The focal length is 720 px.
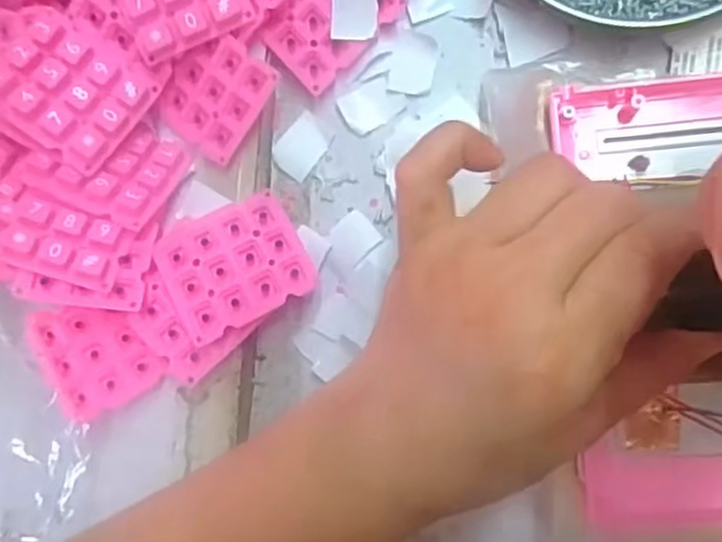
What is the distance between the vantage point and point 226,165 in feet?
1.055

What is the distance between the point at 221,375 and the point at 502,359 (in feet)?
0.540

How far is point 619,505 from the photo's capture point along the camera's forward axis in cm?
27.1

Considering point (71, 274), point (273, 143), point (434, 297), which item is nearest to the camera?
point (434, 297)

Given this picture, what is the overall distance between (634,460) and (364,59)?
20.4 centimetres

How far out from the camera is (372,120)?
1.071 feet

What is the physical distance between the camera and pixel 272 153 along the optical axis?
33.5 centimetres

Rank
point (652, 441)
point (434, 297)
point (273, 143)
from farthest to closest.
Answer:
point (273, 143)
point (652, 441)
point (434, 297)

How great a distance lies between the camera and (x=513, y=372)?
0.197m

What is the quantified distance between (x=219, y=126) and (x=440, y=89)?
10.1cm

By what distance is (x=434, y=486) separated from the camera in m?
0.215

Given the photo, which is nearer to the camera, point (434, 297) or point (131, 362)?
point (434, 297)

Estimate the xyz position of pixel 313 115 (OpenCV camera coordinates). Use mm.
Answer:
(-22, -73, 333)

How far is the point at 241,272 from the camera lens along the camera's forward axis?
30.7 centimetres

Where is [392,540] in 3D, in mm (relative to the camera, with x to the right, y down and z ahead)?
(10, 84, 228)

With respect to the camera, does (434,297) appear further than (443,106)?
No

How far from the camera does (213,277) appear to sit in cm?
30.6

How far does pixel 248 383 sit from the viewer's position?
331mm

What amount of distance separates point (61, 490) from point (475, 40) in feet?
0.893

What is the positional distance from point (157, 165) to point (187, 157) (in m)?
0.017

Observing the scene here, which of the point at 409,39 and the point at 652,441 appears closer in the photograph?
the point at 652,441

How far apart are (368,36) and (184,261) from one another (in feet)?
0.418

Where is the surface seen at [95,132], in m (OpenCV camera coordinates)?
(-0.111, -0.059, 0.302)
